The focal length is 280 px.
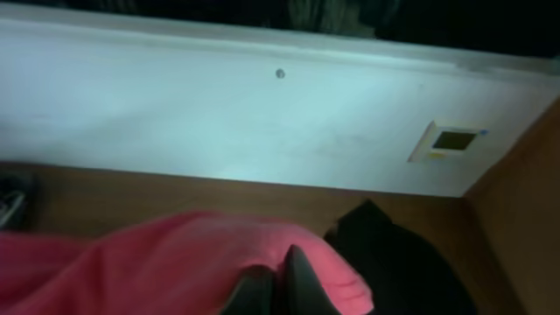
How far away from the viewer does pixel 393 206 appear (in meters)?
0.765

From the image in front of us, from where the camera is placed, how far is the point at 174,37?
0.500m

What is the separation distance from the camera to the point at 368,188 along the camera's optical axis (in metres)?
0.785

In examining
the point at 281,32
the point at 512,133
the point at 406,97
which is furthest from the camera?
the point at 512,133

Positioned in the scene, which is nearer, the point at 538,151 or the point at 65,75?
the point at 65,75

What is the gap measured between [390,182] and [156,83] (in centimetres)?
62.0

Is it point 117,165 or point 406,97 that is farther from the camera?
point 117,165

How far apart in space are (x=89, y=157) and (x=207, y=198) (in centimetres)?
32.1

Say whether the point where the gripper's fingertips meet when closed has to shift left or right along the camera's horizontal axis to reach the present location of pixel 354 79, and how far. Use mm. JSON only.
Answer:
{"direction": "right", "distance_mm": 148}

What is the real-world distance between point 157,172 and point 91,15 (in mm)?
392

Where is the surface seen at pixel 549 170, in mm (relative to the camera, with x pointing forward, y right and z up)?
(586, 566, -28)

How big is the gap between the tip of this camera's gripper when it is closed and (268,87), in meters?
0.498

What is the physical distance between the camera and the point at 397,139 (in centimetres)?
65.2

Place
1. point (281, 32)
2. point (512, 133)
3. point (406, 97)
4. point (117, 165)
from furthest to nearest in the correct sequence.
1. point (117, 165)
2. point (512, 133)
3. point (406, 97)
4. point (281, 32)

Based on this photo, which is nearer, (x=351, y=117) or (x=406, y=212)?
(x=351, y=117)

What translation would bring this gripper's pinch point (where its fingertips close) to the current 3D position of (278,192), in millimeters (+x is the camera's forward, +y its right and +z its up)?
(666, 3, -62)

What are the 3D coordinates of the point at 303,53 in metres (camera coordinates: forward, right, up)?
(0.511, 0.046, 0.185)

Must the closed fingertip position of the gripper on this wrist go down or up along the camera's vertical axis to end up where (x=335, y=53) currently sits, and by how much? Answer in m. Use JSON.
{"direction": "up", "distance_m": 0.220}

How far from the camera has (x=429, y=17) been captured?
50.0 cm

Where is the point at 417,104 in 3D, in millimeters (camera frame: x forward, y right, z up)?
(580, 288, 107)

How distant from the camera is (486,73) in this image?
52.9 cm

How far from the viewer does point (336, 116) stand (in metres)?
0.608

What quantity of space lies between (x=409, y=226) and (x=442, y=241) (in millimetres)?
82

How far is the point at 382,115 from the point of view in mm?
603

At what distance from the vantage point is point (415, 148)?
666mm

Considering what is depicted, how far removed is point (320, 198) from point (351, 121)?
0.243m

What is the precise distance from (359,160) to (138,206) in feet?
1.816
